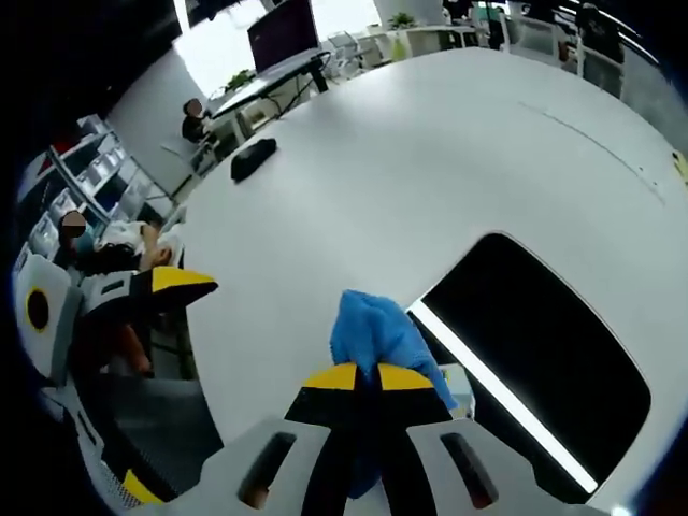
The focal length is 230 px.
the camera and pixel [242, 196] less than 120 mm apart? no
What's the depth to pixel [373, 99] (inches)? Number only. 13.7
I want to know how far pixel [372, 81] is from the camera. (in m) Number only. 0.427
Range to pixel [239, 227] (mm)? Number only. 264
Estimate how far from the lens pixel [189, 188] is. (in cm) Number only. 256.4
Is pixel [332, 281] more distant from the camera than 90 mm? yes
